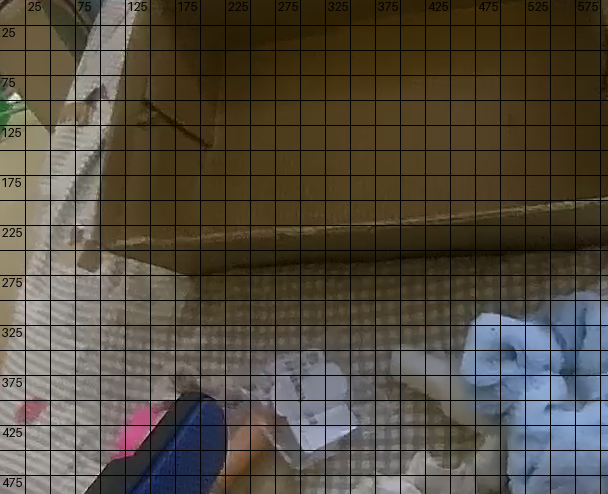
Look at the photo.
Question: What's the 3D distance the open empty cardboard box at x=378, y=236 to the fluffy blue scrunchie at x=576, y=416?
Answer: Estimated: 11.8 centimeters.

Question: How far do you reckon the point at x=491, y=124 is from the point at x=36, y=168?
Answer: About 177.9 centimeters, straight-line.

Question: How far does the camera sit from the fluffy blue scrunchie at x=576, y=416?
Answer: About 18.1 centimeters.

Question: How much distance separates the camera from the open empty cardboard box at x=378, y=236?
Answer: Looks like 25.5 centimeters.

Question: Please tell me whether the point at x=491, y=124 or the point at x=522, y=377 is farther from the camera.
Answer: That's the point at x=491, y=124.

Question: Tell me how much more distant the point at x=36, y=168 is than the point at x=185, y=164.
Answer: Roughly 137.3 centimeters farther from the camera.

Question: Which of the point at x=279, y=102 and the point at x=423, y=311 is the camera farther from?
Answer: The point at x=279, y=102 is deeper.

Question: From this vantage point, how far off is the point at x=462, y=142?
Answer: Around 33.1 centimeters.

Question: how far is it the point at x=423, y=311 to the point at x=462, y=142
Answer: Approximately 11.3 centimeters.

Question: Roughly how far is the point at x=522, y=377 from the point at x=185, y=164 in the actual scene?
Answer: My estimate is 27.4 centimeters.

